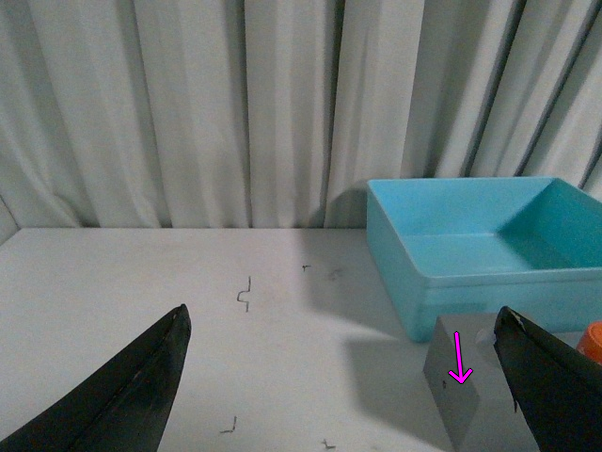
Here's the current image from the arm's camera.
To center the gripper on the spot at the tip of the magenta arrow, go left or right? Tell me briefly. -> Right, I think.
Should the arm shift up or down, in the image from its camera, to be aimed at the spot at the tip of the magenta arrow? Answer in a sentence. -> I'd say down.
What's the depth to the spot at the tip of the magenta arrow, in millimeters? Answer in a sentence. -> The camera is 309 millimeters from the spot at the tip of the magenta arrow.
